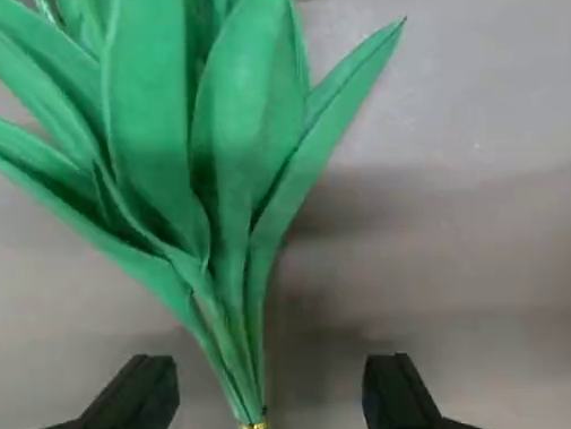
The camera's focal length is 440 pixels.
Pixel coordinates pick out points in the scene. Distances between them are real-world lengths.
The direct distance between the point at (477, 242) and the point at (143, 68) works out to 15.2 centimetres.
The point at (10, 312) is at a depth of 20.1 centimetres.
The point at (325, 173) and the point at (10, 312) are 15.5 centimetres apart.
